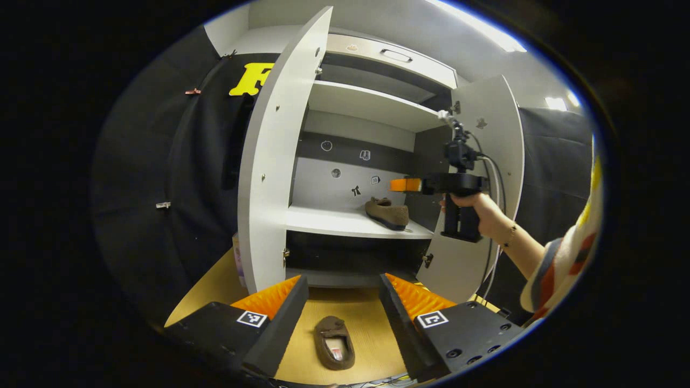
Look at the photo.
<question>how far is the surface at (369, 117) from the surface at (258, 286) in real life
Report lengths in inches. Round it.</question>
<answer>28 inches</answer>
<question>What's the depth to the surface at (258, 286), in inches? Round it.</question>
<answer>8 inches</answer>
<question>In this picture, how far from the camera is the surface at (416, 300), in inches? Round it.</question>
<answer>4 inches</answer>
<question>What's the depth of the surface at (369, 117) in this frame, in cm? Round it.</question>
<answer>64 centimetres</answer>
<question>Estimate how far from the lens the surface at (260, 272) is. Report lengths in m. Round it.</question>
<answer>0.21 metres</answer>
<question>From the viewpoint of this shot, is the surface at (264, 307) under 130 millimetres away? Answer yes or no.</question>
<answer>yes</answer>
